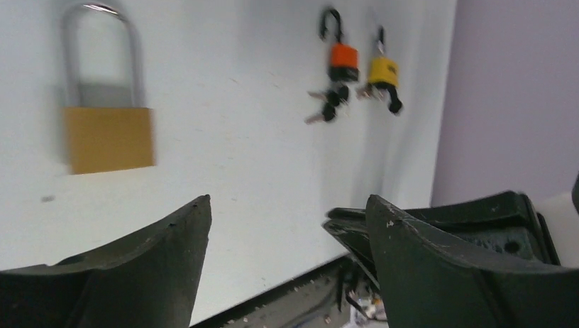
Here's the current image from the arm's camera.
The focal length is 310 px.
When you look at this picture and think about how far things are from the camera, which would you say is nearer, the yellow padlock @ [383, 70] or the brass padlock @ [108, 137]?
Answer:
brass padlock
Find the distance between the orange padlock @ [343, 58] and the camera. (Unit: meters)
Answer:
0.374
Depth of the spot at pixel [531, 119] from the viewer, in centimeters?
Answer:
60.7
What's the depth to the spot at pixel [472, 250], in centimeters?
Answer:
8.1
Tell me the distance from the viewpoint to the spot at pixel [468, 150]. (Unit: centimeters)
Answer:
69.1
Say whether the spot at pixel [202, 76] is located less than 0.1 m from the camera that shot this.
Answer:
no
